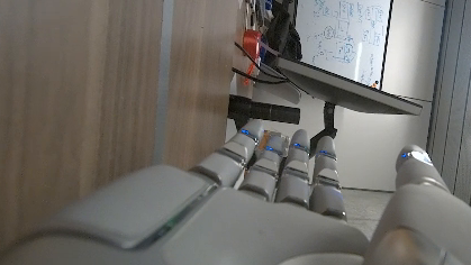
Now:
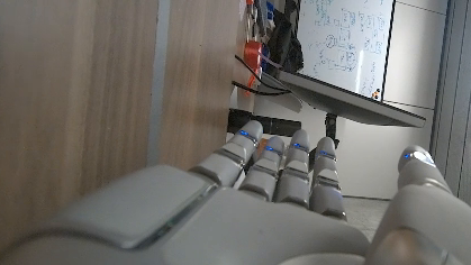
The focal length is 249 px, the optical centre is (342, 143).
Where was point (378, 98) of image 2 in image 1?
[376, 88]
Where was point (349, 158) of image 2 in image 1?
[346, 149]
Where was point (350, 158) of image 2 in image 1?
[347, 149]
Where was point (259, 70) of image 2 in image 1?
[257, 59]
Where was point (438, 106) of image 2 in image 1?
[436, 97]
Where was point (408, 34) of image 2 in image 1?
[407, 26]
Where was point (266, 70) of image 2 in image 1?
[265, 59]
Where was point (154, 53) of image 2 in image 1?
[161, 30]
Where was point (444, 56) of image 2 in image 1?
[443, 48]
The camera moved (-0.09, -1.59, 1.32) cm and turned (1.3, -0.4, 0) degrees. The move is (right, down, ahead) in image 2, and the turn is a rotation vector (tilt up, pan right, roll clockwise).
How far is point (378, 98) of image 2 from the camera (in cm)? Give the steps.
In image 1: (376, 88)
Lens distortion: small
With the camera's turn undone = (376, 88) rotated by (-1.3, 0.4, 0) degrees = (378, 94)
Parallax in y = 94 - 98 = -4 px, too small to triangulate
Depth by eye ≈ 210.6 cm
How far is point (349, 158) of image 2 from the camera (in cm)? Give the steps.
In image 1: (346, 149)
Lens distortion: small
With the camera's turn undone = (346, 149) rotated by (-1.3, 0.4, 0) degrees = (348, 155)
Parallax in y = 155 - 158 = -3 px, too small to triangulate
Depth by eye ≈ 233.7 cm
